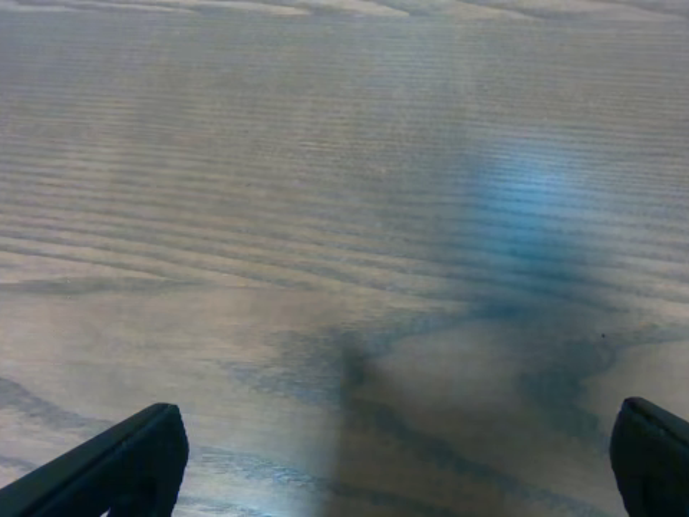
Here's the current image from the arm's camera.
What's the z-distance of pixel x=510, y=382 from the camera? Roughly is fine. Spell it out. eighteen centimetres
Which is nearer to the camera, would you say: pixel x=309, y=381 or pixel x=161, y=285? pixel x=309, y=381
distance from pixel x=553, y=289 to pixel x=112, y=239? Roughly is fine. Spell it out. twenty-one centimetres
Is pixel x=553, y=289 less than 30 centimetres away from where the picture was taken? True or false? true
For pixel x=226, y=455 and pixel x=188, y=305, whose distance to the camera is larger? pixel x=188, y=305
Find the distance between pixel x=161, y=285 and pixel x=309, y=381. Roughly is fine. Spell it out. eight centimetres
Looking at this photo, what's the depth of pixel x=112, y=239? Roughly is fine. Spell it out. twenty-four centimetres
